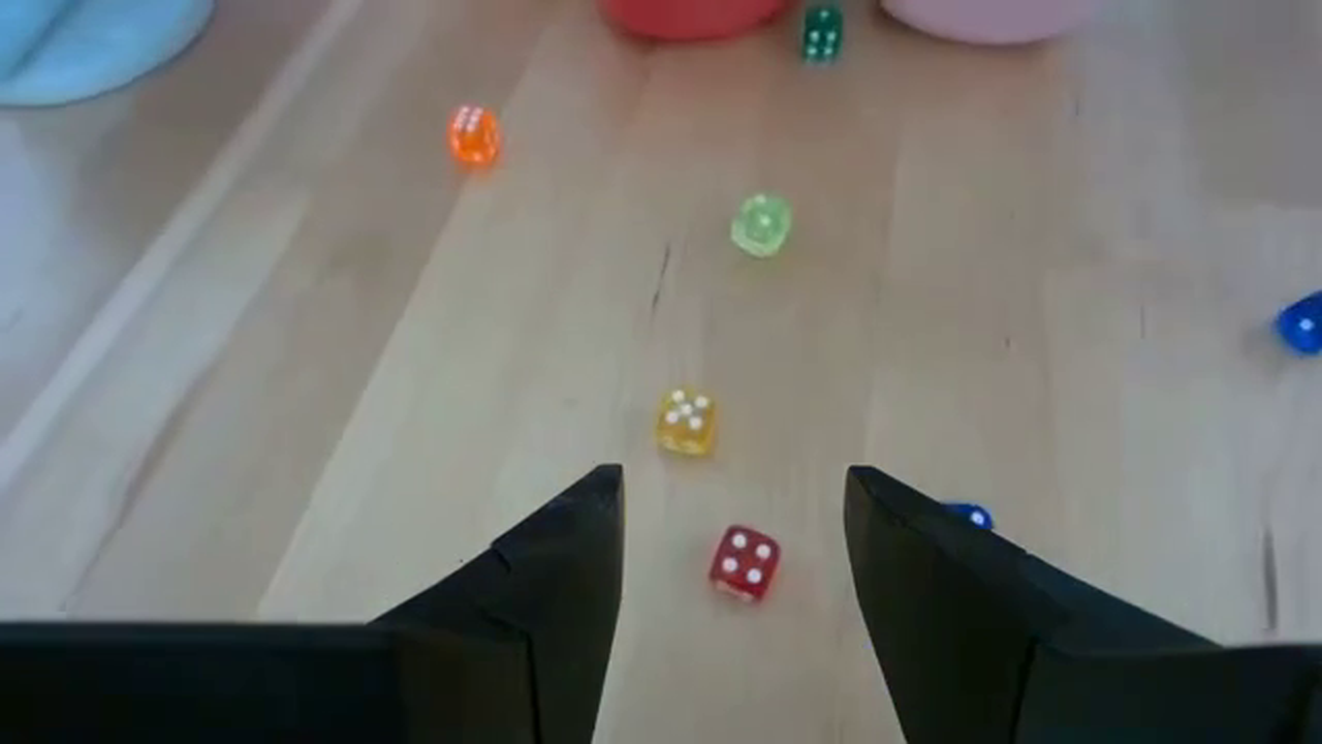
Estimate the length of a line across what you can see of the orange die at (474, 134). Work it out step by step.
Real size ~ 1.9 cm
Edges: (474, 106), (474, 164)
Size in pixels = 164 - 106 = 58 px
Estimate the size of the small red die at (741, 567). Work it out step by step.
Real size ~ 1.6 cm
Edges: (731, 592), (758, 531)
Size in pixels = sqrt((758 - 731)**2 + (592 - 531)**2) = 67 px
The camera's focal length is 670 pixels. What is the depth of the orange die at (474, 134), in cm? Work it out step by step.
Depth = focal length * real size / size in pixels = 670 * 1.9 / 58 = 21.9 cm
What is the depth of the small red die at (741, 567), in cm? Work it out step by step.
Depth = focal length * real size / size in pixels = 670 * 1.6 / 67 = 16.0 cm
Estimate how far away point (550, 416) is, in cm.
19.1
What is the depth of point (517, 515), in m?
0.178
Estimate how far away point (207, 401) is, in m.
0.195
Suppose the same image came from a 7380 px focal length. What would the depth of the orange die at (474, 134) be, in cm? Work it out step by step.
Depth = focal length * real size / size in pixels = 7380 * 1.9 / 58 = 241.8 cm
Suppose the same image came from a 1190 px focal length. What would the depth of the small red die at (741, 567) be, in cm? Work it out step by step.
Depth = focal length * real size / size in pixels = 1190 * 1.6 / 67 = 28.4 cm
